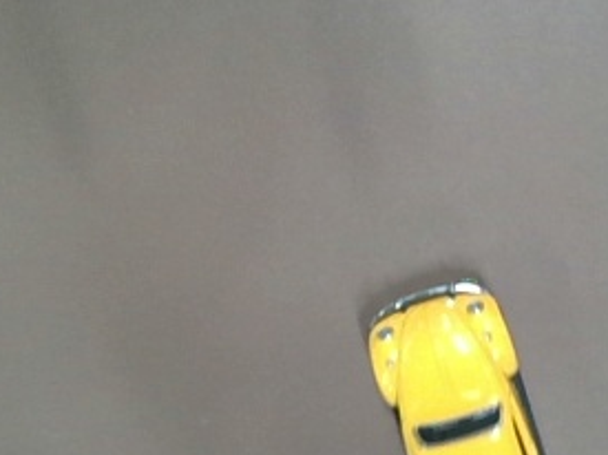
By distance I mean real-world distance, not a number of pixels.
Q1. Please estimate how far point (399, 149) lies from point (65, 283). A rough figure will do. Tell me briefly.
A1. Somewhere around 127 mm.

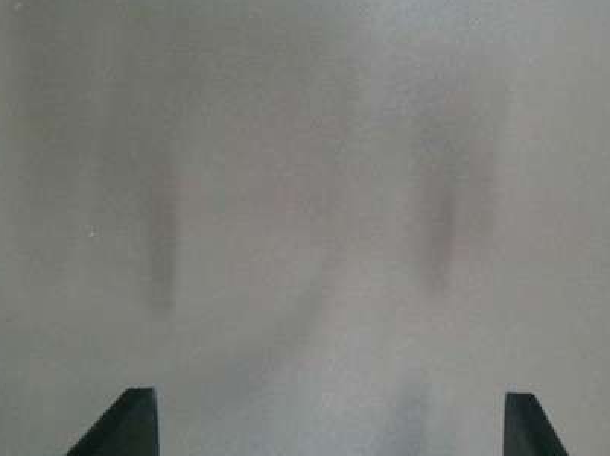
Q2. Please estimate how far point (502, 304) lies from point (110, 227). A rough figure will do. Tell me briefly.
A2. Somewhere around 130 mm.

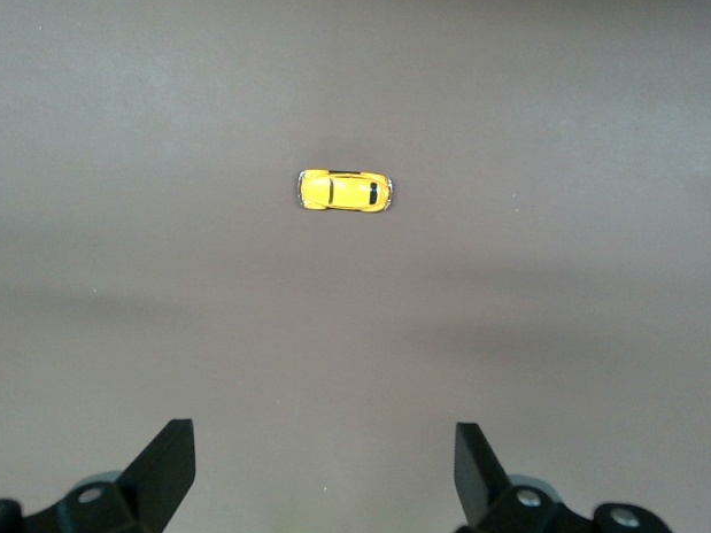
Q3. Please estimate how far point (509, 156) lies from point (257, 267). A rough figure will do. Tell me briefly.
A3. Somewhere around 339 mm.

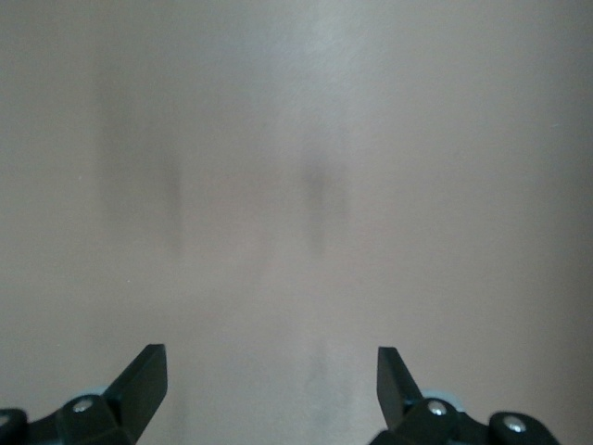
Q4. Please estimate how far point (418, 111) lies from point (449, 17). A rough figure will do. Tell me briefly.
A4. Somewhere around 68 mm.

